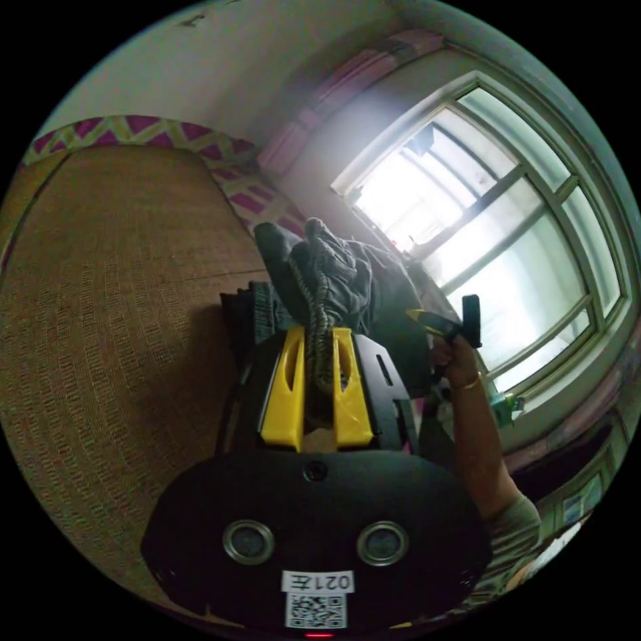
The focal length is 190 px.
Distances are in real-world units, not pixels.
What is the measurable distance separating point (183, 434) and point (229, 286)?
404 millimetres

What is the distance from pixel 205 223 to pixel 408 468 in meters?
0.831

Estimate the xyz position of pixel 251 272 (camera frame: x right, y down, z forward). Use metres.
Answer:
(-0.235, -0.164, 0.617)

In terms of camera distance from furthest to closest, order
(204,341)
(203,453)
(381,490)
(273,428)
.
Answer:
(204,341) → (203,453) → (273,428) → (381,490)

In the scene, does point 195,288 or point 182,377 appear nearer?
point 182,377

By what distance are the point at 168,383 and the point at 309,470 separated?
38.1cm

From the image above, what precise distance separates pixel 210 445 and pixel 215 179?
1.259 m

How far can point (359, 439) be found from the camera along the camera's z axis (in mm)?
58

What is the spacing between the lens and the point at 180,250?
0.460 m

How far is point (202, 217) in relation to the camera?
0.602m

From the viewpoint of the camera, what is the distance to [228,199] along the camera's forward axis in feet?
2.609

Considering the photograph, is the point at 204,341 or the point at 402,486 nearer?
the point at 402,486

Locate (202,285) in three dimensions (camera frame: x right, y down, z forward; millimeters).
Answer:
(-320, -96, 457)

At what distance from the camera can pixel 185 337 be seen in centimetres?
35.6

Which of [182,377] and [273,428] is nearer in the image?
[273,428]

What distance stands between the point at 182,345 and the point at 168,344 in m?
0.032

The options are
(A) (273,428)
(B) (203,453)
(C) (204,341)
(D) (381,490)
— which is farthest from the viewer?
(C) (204,341)

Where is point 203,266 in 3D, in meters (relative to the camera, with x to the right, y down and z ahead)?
(-0.345, -0.161, 0.493)

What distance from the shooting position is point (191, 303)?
0.408 m

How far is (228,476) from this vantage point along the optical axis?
41 mm

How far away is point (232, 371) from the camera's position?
394 mm

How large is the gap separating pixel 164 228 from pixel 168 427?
0.577 m

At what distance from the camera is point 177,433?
247mm
